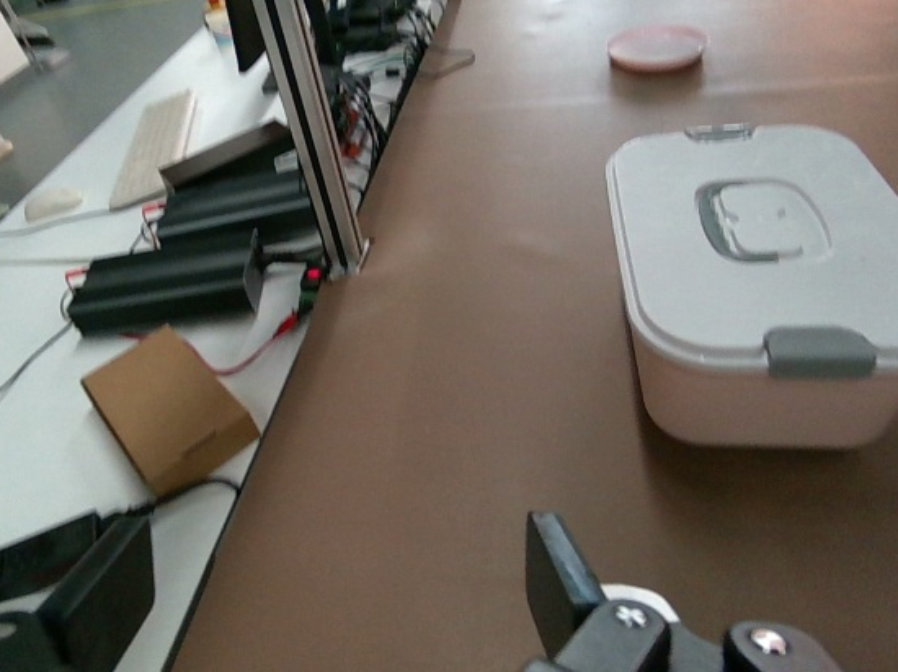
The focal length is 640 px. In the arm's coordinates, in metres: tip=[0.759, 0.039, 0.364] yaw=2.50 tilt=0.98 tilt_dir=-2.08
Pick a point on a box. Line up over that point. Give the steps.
Box: pixel (748, 299)
Spot straight below the gripper: below the picture
Error right in the picture: about 0.258 m
Error up in the picture: about 0.283 m
Picture right, in the arm's axes = (cos(yaw), sin(yaw)) = (cos(2.50), sin(2.50)) = (-0.801, 0.598)
Picture up, in the arm's axes = (-sin(yaw), cos(yaw)) = (-0.598, -0.801)
Move = error right * picture right + error up * picture up = 0.258 * (-0.801, 0.598) + 0.283 * (-0.598, -0.801) = (-0.376, -0.072) m
New position = tip + move = (0.759, 0.039) + (-0.376, -0.072) = (0.383, -0.033) m
Length of the move = sqrt((-0.376)^2 + (-0.072)^2) = 0.383 m
Lined up before the move (within 0.02 m)? 0.383 >= 0.02, so no
